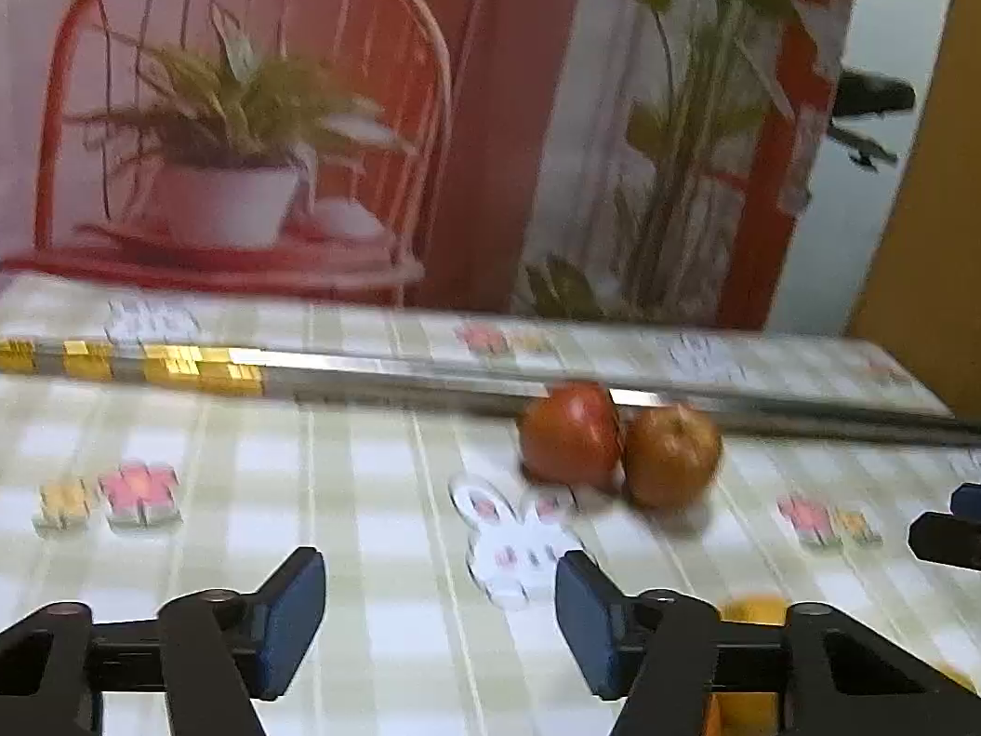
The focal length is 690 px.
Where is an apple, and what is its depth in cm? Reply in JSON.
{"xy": [570, 428], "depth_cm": 36.4}
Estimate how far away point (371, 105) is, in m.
0.64
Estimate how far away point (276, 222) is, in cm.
68.3
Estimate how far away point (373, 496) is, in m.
0.36
